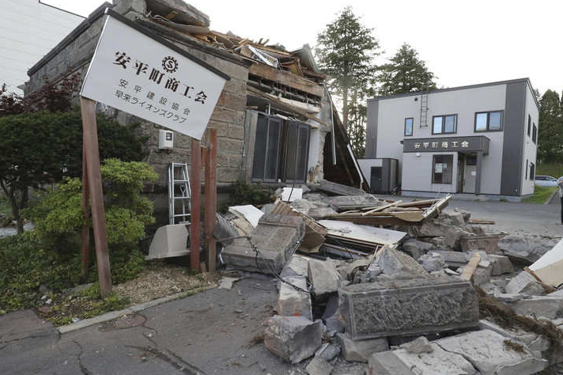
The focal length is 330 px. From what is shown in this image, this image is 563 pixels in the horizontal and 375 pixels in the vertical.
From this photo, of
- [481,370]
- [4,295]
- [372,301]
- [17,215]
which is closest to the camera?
[481,370]

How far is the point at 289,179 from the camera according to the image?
9.55 m

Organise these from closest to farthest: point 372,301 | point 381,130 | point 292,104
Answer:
point 372,301, point 292,104, point 381,130

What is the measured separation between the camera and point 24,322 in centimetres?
343

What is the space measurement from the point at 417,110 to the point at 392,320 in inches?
988

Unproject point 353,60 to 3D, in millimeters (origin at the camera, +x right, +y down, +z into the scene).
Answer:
(6996, -12266, 32385)

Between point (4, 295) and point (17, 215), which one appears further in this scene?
point (17, 215)

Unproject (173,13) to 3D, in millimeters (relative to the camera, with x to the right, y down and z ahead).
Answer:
(-2173, -3495, 6769)

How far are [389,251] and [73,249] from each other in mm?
4319

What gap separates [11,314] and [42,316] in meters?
0.42

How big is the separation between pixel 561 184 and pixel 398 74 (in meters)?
31.1

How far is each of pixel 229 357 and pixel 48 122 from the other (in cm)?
418

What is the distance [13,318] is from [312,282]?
3188mm

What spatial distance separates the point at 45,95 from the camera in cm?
731

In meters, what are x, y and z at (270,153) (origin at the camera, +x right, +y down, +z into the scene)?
(-0.30, -0.90, 8.78)

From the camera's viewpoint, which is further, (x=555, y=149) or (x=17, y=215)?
(x=555, y=149)

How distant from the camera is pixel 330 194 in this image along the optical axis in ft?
32.9

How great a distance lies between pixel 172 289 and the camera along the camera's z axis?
432 centimetres

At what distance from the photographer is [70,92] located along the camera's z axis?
24.7ft

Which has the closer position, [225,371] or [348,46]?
[225,371]

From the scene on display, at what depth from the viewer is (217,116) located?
7160 millimetres

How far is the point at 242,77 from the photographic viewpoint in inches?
303

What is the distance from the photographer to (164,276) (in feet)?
15.4
